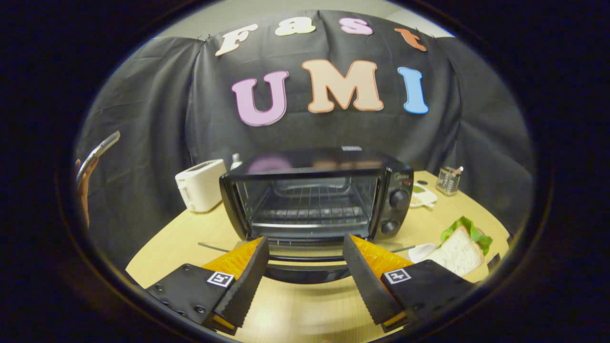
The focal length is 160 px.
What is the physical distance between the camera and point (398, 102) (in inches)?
23.14

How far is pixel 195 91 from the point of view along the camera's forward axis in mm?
559

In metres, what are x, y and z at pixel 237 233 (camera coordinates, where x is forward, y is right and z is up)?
(0.265, -0.139, -0.125)

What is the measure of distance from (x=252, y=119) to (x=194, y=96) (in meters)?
0.424

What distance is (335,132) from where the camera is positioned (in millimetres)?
681

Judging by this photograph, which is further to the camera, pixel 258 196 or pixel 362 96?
pixel 362 96

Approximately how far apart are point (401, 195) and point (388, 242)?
153 millimetres

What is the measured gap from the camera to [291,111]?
65.5 centimetres

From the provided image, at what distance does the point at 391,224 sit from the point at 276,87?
29.45 inches

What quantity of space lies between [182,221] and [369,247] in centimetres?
53.6

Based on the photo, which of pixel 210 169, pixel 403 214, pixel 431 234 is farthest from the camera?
pixel 210 169

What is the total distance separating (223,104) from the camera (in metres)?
0.642

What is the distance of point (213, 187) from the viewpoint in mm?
481

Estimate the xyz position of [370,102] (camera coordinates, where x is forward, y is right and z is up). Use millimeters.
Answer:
(603, 286, 401)

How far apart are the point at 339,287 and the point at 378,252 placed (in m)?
0.170

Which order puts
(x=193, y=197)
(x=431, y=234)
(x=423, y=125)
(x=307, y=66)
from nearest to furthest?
(x=431, y=234) < (x=193, y=197) < (x=307, y=66) < (x=423, y=125)

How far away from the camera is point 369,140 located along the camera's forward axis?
0.682 metres

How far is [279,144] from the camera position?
2.386ft

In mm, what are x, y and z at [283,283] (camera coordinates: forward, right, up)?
(206, -43, -209)

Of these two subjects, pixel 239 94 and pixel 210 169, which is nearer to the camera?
pixel 210 169

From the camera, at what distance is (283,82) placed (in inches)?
23.33

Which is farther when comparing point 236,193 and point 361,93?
point 361,93

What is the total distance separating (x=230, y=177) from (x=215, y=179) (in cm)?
34.4
